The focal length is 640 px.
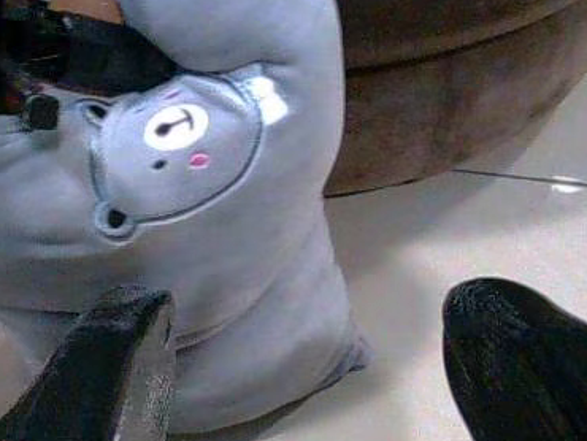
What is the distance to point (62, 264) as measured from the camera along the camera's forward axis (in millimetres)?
285

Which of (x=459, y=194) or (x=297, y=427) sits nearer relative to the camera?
(x=297, y=427)

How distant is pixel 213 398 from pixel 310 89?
228mm

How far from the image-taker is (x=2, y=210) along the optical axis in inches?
10.46

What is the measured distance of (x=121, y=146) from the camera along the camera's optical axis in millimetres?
263

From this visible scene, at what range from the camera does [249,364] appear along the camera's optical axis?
0.401 meters

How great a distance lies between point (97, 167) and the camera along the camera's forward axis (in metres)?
0.267

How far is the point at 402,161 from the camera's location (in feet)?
1.778

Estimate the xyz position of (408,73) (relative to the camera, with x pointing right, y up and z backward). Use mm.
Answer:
(77, 99, -439)

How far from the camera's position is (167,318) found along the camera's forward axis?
9.8cm

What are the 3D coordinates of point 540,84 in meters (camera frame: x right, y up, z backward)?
(0.194, 0.107, -0.520)

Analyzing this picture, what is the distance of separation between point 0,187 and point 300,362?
0.811 ft

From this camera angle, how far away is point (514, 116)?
1.774 feet

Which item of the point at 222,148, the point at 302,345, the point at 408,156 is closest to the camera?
the point at 222,148

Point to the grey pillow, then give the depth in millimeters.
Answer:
(183,186), 272 millimeters

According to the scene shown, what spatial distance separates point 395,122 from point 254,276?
0.206 metres

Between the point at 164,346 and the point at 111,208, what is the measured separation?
191 millimetres

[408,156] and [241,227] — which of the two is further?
[408,156]
